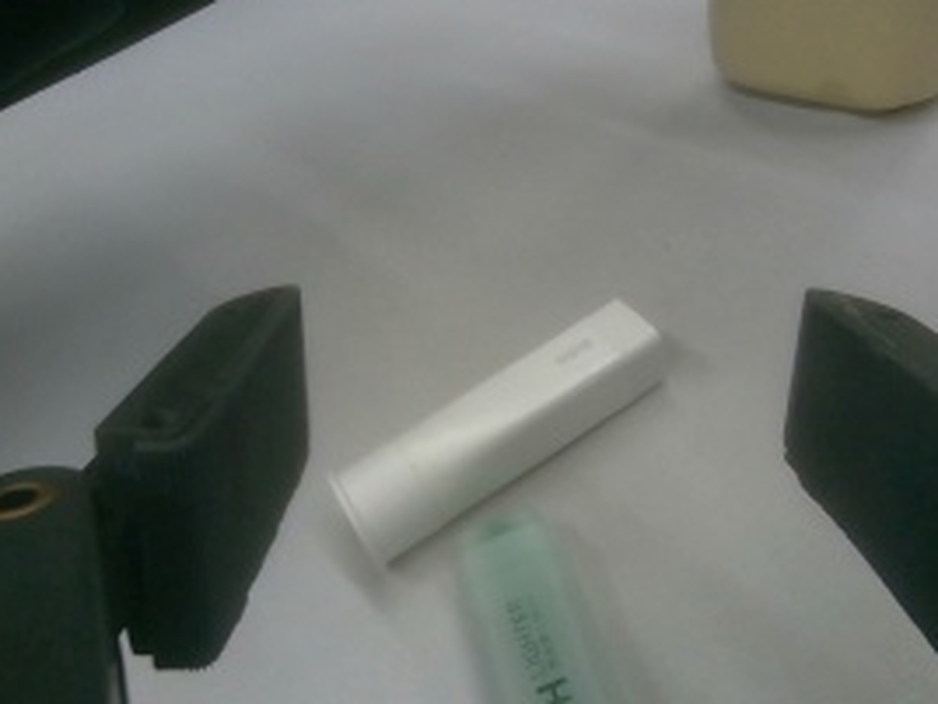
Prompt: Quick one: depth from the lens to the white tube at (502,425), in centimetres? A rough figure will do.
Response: It's roughly 18 centimetres from the lens.

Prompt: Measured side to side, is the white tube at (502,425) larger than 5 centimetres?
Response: no

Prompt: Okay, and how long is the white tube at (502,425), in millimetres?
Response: Roughly 87 millimetres.

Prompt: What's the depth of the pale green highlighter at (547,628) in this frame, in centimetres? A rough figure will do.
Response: 15 centimetres from the camera.

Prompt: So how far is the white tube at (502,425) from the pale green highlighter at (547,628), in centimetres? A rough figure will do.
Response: About 5 centimetres.

